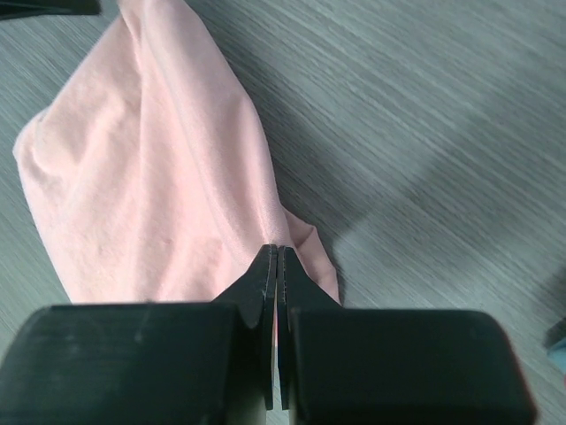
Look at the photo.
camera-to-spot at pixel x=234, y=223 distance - 179 millimeters
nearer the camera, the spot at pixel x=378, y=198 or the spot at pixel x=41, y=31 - The spot at pixel x=378, y=198
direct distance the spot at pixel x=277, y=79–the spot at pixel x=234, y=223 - 103 millimeters
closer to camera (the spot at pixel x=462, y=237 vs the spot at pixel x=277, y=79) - The spot at pixel x=462, y=237
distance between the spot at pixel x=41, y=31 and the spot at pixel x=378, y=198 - 320 millimeters
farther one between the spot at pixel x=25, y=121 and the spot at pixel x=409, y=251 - The spot at pixel x=25, y=121
